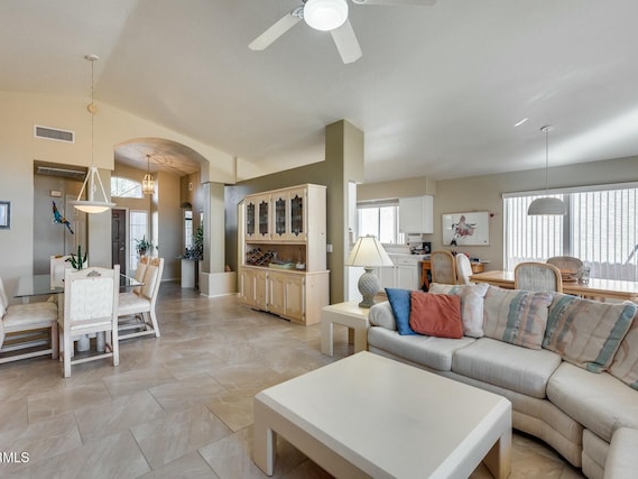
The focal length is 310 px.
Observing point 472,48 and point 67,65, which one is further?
point 67,65

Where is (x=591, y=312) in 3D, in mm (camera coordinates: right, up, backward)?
(1875, -503, -2232)

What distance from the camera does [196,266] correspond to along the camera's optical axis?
315 inches

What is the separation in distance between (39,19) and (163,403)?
3963 millimetres

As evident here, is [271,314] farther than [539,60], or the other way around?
[271,314]

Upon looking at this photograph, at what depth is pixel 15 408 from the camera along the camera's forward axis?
220 centimetres

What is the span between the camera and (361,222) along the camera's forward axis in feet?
25.4

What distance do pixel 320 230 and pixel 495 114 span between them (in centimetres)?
264

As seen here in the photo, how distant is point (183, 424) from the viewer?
2.07 m

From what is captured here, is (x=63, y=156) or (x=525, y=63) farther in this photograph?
(x=63, y=156)

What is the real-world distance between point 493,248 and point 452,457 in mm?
5529

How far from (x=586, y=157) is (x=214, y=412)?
6.16 meters

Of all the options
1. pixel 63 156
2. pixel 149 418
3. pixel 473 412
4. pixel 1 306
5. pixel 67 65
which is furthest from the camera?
pixel 63 156

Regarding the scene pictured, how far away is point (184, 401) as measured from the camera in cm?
238

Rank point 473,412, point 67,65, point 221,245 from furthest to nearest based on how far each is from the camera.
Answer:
point 221,245, point 67,65, point 473,412

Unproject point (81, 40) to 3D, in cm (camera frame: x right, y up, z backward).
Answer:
(-279, 233, -358)

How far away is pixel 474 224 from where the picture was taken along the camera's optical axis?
6.17 m

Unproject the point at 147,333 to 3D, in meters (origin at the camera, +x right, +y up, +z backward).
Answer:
(-2.05, -1.12, -3.67)

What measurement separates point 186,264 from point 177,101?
447 cm

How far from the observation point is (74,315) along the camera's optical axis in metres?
2.80

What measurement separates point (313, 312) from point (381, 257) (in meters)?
1.79

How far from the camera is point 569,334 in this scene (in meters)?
2.26

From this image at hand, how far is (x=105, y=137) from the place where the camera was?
17.1ft
